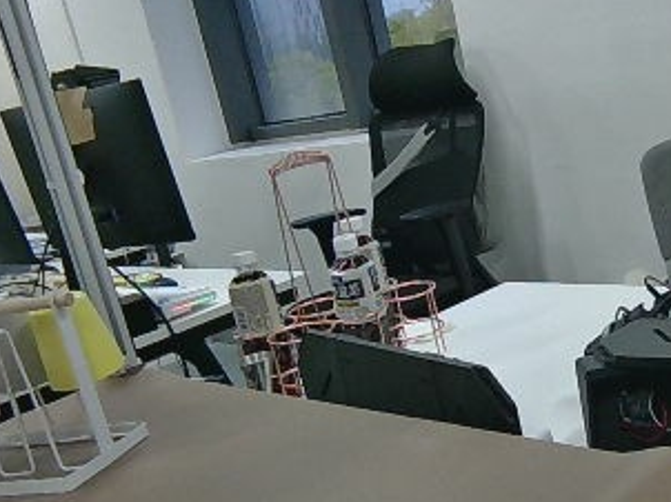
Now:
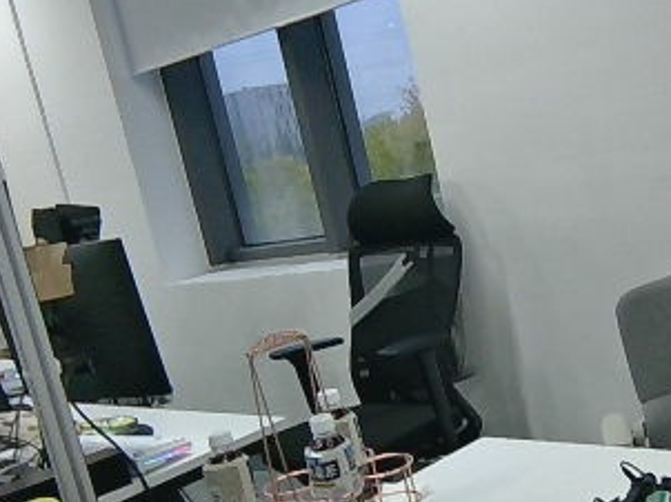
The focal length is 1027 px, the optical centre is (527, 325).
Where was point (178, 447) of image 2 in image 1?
[203, 296]
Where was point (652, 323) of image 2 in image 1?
out of view
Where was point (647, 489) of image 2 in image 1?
out of view
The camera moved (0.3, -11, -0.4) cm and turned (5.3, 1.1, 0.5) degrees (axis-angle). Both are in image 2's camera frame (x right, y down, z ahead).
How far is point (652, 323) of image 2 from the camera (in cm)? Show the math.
Same point in image 1: out of view, so can't triangulate
Depth ≈ 223.9 cm
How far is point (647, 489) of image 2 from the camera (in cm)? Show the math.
Same point in image 1: out of view, so can't triangulate
Depth ≈ 118.3 cm
